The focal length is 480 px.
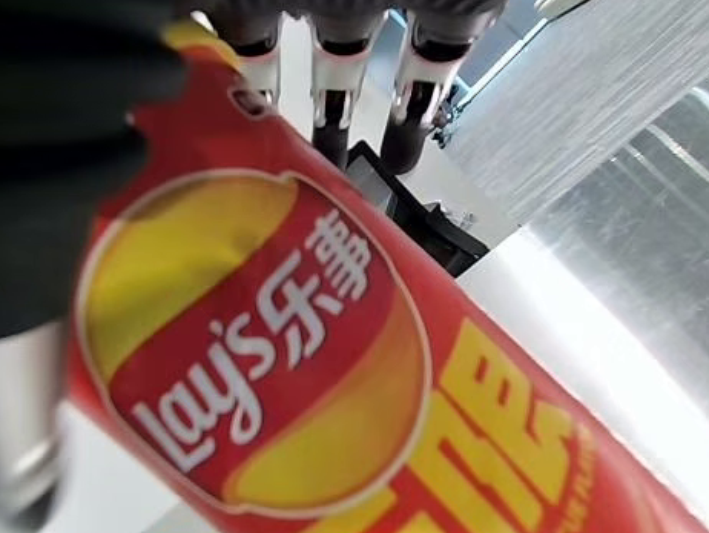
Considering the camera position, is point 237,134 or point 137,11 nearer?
point 137,11

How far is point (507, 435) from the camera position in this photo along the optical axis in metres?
0.094

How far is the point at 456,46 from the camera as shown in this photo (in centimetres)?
13.3

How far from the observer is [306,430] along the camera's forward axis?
0.269 feet

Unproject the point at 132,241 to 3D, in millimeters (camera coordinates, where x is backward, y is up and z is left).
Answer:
(-80, 4, 39)

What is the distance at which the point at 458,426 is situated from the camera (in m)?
0.091

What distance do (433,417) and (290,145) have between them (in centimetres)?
5.8

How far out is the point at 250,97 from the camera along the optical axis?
9.7 centimetres

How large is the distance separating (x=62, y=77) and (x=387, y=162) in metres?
0.149

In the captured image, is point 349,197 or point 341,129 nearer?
point 349,197

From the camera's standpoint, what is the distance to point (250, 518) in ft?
0.265

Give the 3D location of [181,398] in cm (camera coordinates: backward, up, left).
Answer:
(-7.9, -2.2, 2.9)

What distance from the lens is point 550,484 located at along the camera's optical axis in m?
0.094

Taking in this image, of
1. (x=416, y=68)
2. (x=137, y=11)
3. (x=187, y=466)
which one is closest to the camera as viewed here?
(x=137, y=11)

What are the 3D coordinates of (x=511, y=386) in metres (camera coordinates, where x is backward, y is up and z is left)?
(-0.098, -0.023, -0.030)

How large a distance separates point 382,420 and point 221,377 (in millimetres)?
29

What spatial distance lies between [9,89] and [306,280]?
5.3 cm

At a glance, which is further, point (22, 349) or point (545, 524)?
point (545, 524)

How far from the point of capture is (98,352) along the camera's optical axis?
7.7cm

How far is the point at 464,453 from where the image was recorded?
0.090m

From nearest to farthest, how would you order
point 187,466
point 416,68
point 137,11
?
point 137,11, point 187,466, point 416,68

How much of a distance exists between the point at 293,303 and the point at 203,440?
28mm

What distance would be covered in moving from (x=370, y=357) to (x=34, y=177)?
5.9 cm
